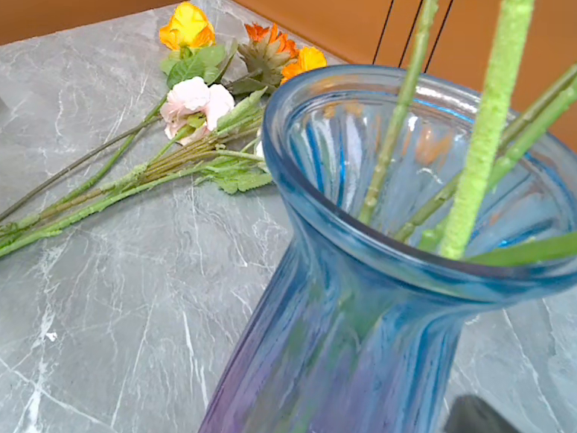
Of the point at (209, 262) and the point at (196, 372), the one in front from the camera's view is the point at (196, 372).
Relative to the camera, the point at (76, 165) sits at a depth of 0.444 metres.
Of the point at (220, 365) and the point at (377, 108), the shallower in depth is the point at (377, 108).
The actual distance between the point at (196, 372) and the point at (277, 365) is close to 0.154 metres.
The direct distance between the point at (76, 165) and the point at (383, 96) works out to 0.342 metres.
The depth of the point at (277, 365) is 0.203 metres.
